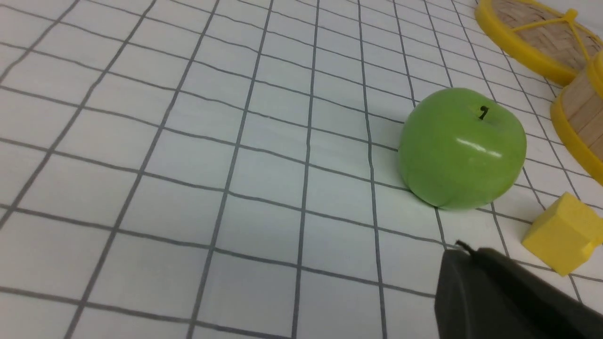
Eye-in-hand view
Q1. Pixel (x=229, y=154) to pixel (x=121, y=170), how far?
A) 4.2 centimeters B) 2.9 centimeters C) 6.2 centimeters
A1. C) 6.2 centimeters

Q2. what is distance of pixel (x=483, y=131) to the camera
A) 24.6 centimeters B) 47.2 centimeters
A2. A) 24.6 centimeters

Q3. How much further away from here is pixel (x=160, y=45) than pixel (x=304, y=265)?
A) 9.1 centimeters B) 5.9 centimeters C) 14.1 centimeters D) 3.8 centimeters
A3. A) 9.1 centimeters

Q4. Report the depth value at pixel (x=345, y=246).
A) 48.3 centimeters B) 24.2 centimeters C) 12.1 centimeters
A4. B) 24.2 centimeters

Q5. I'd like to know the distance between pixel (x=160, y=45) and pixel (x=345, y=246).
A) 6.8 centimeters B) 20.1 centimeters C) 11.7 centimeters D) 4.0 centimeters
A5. B) 20.1 centimeters

